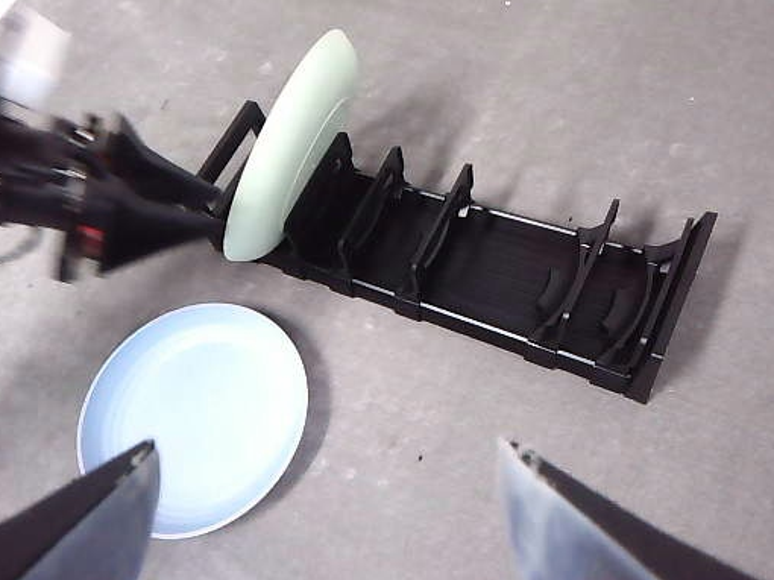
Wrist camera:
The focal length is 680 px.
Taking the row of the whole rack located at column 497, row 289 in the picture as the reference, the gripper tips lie below it.
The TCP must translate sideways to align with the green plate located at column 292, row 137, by 3.2 centimeters left.
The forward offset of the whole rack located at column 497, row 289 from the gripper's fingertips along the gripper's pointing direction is 41.7 centimeters.
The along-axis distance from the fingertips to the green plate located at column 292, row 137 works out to 36.2 centimeters.
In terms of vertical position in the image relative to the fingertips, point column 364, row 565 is further down.
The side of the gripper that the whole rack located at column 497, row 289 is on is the right.
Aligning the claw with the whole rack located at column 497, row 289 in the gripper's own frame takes 12.8 centimeters right and 10.2 centimeters down.
